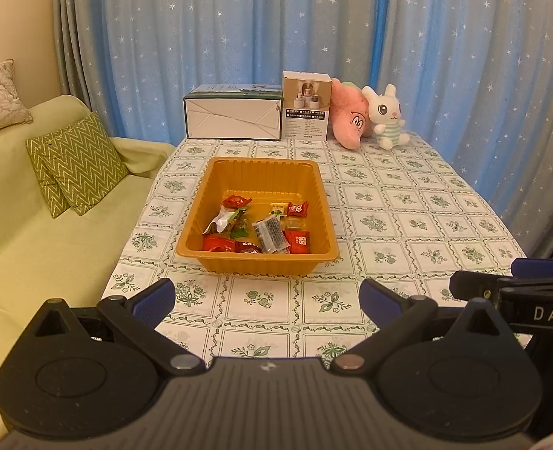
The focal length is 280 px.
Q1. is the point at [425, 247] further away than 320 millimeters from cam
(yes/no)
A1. Yes

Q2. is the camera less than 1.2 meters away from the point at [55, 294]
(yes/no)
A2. Yes

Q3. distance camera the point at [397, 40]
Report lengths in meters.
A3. Roughly 0.741 meters from the viewpoint.

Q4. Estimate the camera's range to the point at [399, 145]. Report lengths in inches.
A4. 32.1 inches from the camera.

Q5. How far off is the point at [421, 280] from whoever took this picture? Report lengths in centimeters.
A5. Estimated at 41.0 centimeters.

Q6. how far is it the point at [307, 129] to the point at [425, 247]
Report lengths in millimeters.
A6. Somewhere around 482 millimeters.

